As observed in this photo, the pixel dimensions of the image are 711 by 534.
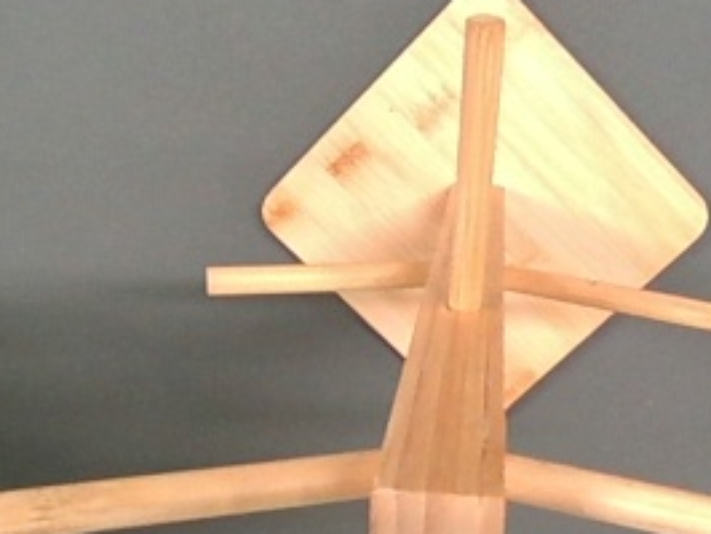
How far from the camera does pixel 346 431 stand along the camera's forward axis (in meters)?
0.549

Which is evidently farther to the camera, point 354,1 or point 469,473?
point 354,1

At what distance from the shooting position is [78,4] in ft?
1.709

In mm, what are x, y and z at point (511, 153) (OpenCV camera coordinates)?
(74, -53, 493)

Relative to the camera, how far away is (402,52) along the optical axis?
1.650 ft

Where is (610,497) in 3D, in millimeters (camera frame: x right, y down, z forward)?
(51, 46, 201)

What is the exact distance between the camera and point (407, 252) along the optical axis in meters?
0.510

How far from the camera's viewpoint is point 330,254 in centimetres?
51.6

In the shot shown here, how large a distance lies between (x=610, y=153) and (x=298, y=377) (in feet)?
0.644

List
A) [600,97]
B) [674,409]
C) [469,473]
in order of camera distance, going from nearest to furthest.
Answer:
[469,473] → [600,97] → [674,409]

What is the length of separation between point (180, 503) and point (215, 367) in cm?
34.6

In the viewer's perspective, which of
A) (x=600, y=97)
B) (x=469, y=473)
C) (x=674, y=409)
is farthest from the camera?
(x=674, y=409)

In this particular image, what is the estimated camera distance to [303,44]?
1.671 ft

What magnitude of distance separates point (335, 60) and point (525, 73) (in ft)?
0.299

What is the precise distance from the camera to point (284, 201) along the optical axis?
514 millimetres

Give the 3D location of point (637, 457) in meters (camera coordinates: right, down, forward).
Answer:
(0.149, 0.101, 0.530)

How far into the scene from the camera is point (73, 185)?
0.541m

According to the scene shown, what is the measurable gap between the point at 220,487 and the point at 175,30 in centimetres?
35.0

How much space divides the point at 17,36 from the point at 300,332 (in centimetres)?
19.7

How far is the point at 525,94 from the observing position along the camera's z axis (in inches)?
19.14

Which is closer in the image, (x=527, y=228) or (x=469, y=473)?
(x=469, y=473)

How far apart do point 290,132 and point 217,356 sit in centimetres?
12.3
